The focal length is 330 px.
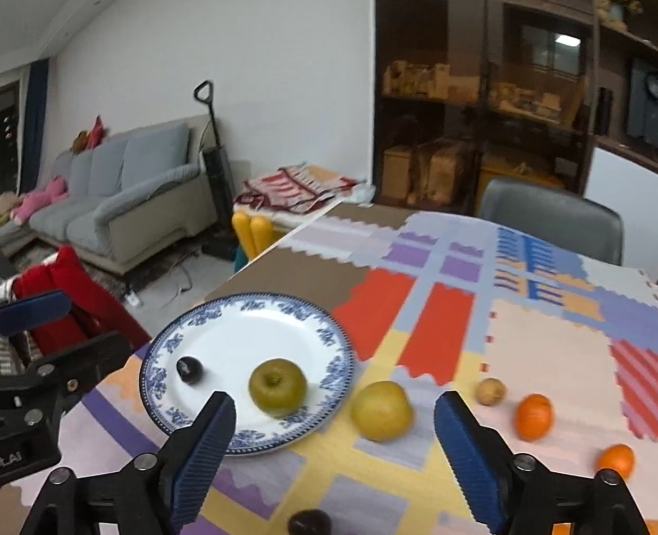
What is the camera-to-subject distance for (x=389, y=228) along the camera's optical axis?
601 millimetres

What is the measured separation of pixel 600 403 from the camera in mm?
238

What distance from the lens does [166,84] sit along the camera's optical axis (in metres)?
1.918

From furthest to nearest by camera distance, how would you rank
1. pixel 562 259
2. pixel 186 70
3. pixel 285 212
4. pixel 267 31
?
1. pixel 186 70
2. pixel 267 31
3. pixel 285 212
4. pixel 562 259

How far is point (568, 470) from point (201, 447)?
0.293 metres

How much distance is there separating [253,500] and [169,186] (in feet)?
6.162

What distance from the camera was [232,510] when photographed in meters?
0.183

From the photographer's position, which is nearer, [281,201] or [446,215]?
[446,215]

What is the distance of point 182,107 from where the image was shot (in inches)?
77.01

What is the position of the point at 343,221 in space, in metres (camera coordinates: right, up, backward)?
(0.027, 0.088, -0.625)

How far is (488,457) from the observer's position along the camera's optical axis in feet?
0.225

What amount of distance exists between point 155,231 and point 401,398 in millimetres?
1885

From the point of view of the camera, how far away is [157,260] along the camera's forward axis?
2018 mm

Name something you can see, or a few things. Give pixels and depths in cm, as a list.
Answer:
- yellow pear (381, 410): 22.1 cm
- green apple (277, 385): 23.9 cm
- blue-rimmed white plate (245, 323): 36.3 cm
- patchwork cloth (543, 344): 32.3 cm
- small brown fruit (490, 390): 25.1 cm
- dark plum (188, 368): 27.7 cm

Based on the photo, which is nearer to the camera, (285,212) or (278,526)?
(278,526)

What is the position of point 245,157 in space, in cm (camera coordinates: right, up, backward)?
(-51.6, 69.7, -192.9)

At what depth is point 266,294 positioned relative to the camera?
15.62 inches

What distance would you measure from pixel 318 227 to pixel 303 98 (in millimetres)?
1299
